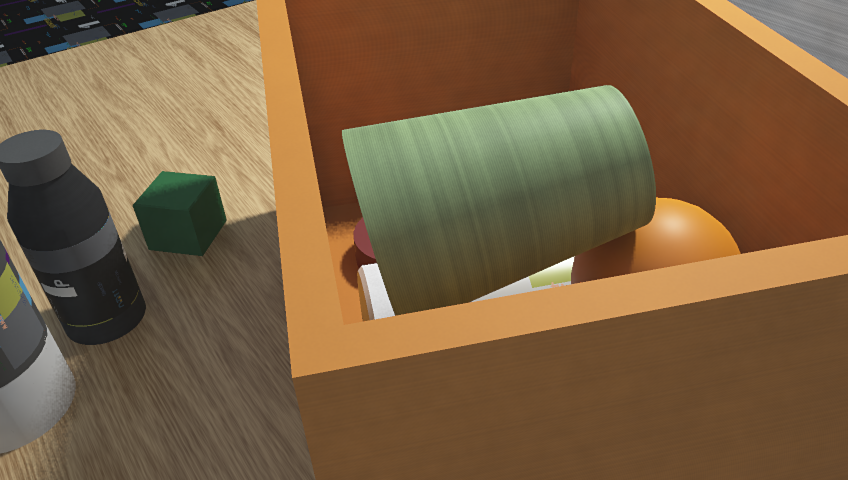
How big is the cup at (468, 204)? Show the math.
True span: about 8.9 cm
Endpoints: (365, 223), (653, 172)
Span in the image = sqrt((653 - 365)^2 + (223 - 172)^2) = 292 px
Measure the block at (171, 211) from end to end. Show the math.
True span: about 5.8 cm
Endpoints: (133, 208), (225, 217)
Span in the image = sqrt((225 - 133)^2 + (217 - 208)^2) = 92 px
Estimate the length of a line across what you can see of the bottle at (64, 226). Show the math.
True span: about 12.0 cm
Endpoints: (18, 134), (120, 337)
Span in the image = sqrt((120 - 18)^2 + (337 - 134)^2) = 227 px
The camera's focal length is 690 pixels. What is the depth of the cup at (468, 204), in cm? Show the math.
Depth = focal length * true span / span in the image = 690 * 8.9 / 292 = 21.0 cm
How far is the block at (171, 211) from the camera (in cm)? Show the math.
Depth = focal length * true span / span in the image = 690 * 5.8 / 92 = 43.5 cm
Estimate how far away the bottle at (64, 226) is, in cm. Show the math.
Depth = focal length * true span / span in the image = 690 * 12.0 / 227 = 36.5 cm
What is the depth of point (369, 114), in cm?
43.7
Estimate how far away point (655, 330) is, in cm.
16.5
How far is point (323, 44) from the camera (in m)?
0.402
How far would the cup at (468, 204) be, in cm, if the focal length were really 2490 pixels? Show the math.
Depth = focal length * true span / span in the image = 2490 * 8.9 / 292 = 75.9 cm
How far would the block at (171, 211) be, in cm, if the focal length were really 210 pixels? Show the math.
Depth = focal length * true span / span in the image = 210 * 5.8 / 92 = 13.2 cm
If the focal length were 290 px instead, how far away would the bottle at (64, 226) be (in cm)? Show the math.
Depth = focal length * true span / span in the image = 290 * 12.0 / 227 = 15.3 cm
